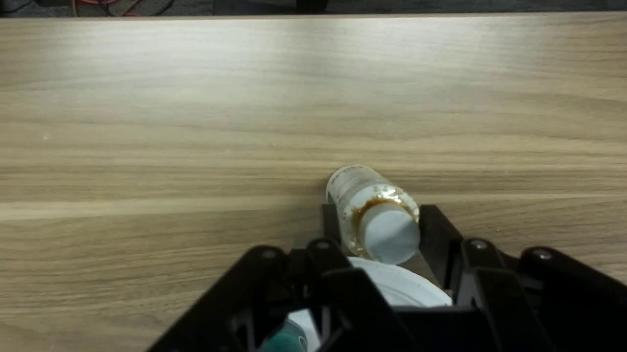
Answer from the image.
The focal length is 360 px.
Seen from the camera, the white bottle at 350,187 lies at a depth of 19.7 centimeters.
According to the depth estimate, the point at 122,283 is 25.9 centimeters from the camera.
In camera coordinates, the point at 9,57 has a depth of 23.1 centimeters.
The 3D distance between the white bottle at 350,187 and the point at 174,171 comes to 12.8 centimeters.
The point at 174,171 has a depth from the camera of 24.8 centimeters.
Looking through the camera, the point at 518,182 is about 26.4 centimeters away.
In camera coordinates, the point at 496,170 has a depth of 26.2 centimeters.
